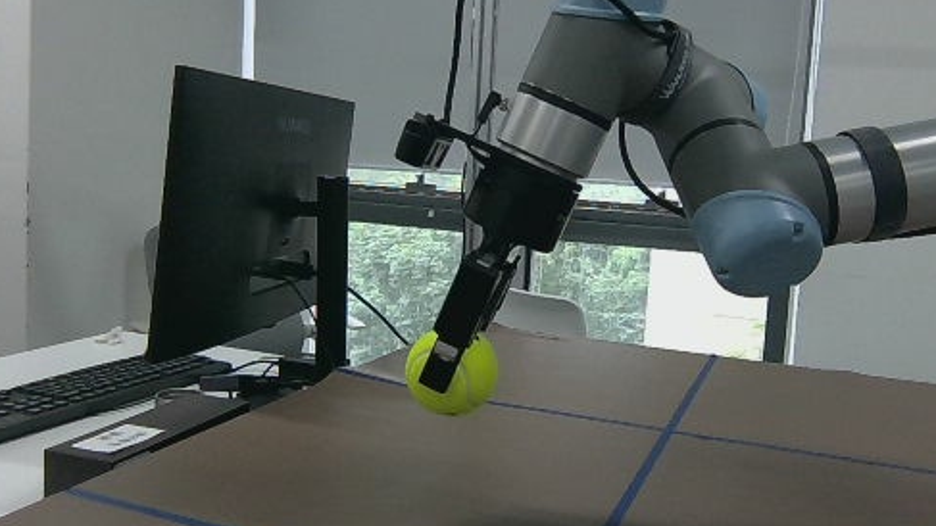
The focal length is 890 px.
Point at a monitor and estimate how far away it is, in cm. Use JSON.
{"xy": [252, 148], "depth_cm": 107.7}
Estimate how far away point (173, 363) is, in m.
1.367
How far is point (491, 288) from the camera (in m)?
0.593
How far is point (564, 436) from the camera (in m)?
0.890
